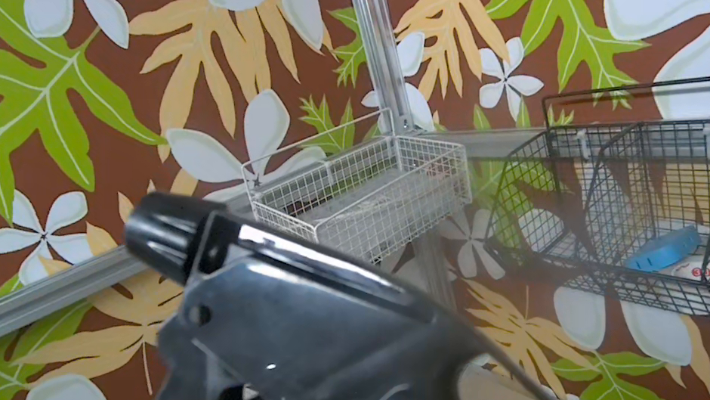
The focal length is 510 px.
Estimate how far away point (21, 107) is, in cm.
51.2
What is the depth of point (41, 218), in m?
0.532
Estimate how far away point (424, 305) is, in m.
0.091
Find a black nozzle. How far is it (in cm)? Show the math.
Pixel: (167, 221)
Opposite edges: (148, 265), (185, 196)
Apparent span = sqrt((185 - 148)^2 + (265 - 196)^2) = 78 px
Real span: about 1.7 cm
Distance from the camera = focal length * real span / apparent span = 510 * 1.7 / 78 = 11.1 cm
